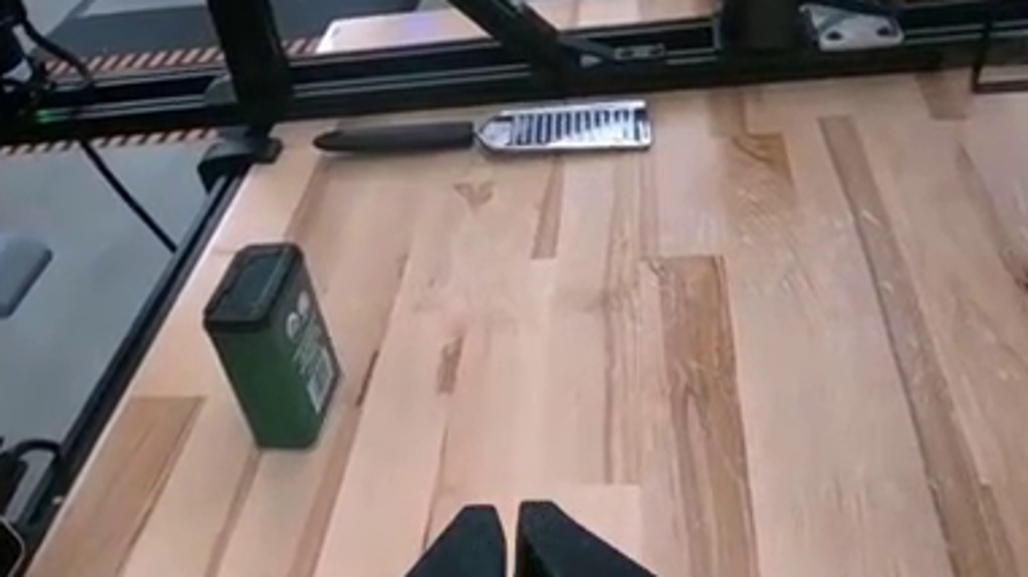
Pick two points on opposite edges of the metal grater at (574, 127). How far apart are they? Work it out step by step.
True span ~ 11.3 cm
Edge pixels: (478, 134), (648, 123)
Apparent span = sqrt((648 - 478)**2 + (134 - 123)**2) = 170 px
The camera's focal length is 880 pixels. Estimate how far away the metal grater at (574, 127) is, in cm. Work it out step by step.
Distance from the camera = focal length * true span / apparent span = 880 * 11.3 / 170 = 58.5 cm
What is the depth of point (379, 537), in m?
0.379
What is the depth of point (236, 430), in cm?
44.3
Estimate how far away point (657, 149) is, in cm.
56.0
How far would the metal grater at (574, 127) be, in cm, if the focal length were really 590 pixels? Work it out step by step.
Distance from the camera = focal length * true span / apparent span = 590 * 11.3 / 170 = 39.2 cm
